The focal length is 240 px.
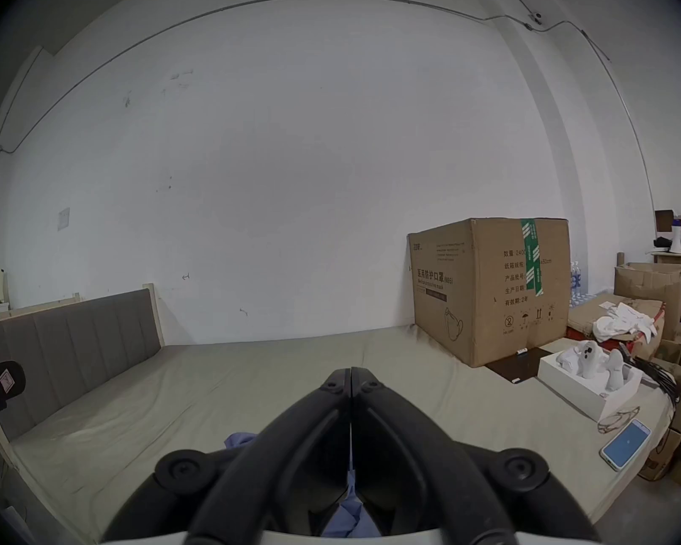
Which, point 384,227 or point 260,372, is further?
point 384,227

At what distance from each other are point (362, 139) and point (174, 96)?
1374 mm

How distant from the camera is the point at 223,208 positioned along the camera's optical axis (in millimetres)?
1190

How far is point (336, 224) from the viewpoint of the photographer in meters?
1.236

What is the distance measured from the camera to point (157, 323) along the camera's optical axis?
1165 millimetres

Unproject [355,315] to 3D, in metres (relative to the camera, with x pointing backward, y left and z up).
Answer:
(-1.273, -0.078, -0.228)

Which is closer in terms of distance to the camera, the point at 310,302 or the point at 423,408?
the point at 423,408

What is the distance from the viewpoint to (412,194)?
4.094 ft

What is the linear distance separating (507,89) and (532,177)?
2.551 ft

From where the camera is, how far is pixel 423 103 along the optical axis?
1208mm

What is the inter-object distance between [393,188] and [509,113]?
3.962 ft

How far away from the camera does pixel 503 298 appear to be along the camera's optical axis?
67.7 centimetres

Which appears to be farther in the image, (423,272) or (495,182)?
(495,182)

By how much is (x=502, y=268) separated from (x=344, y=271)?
2.551 ft

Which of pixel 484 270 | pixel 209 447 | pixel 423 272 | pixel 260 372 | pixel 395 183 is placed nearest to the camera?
pixel 209 447

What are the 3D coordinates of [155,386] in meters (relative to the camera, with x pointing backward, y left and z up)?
(-0.670, 0.708, -0.433)

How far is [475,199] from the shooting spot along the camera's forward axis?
1.269 metres

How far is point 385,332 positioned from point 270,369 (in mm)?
609

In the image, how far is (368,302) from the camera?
127.4cm

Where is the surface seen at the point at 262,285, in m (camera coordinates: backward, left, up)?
(-1.230, 0.416, -0.068)

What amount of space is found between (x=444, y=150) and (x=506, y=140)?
562 mm

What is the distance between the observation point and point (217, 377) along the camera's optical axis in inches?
30.96

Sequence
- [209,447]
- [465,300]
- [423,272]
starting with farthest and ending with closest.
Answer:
[423,272]
[465,300]
[209,447]
